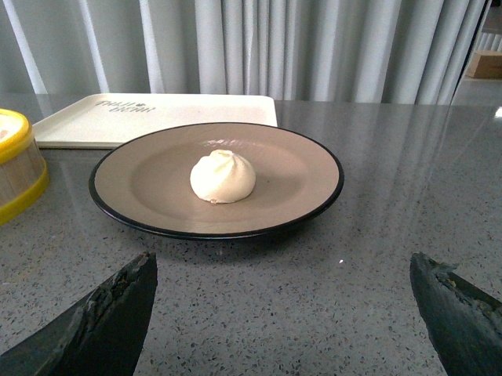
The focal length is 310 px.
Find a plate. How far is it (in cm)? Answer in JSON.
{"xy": [140, 186], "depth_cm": 28.7}
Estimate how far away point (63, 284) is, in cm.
22.3
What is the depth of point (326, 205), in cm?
22.9
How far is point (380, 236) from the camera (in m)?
0.28
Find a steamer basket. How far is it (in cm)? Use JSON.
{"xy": [23, 168], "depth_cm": 30.5}
